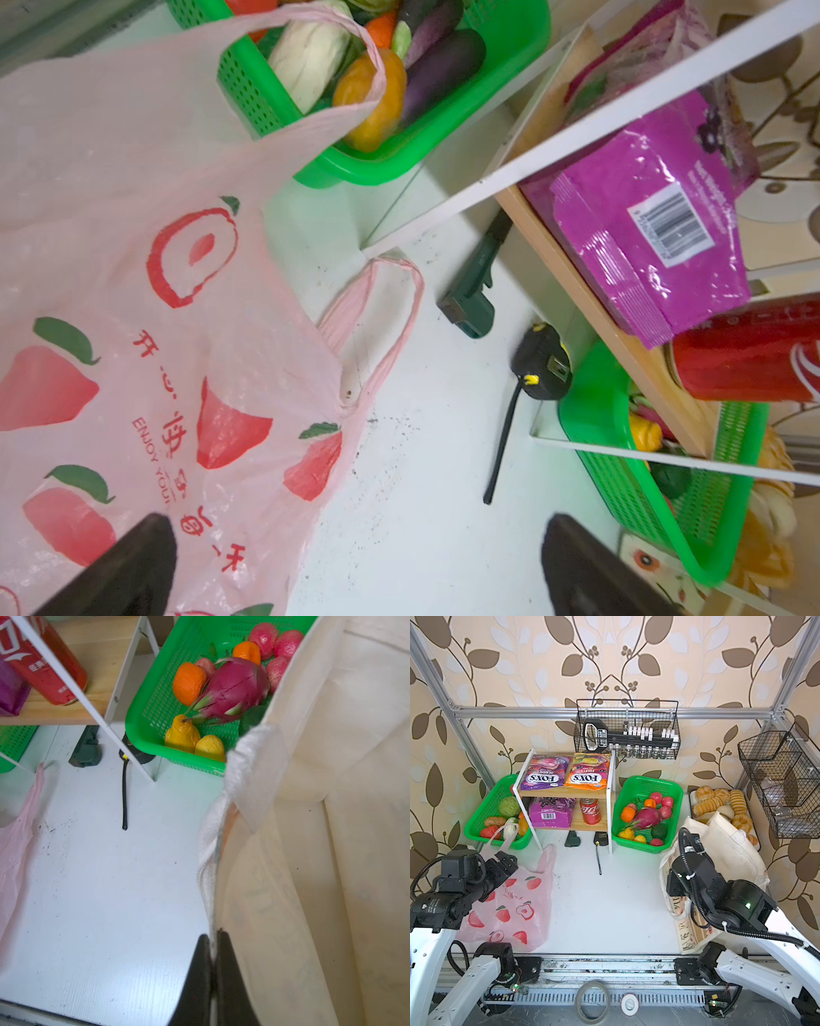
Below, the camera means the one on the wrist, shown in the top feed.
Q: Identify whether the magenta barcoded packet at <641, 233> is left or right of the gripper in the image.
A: The answer is right.
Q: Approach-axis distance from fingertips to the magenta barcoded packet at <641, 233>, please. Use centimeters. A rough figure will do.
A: About 14 centimeters, forward only.
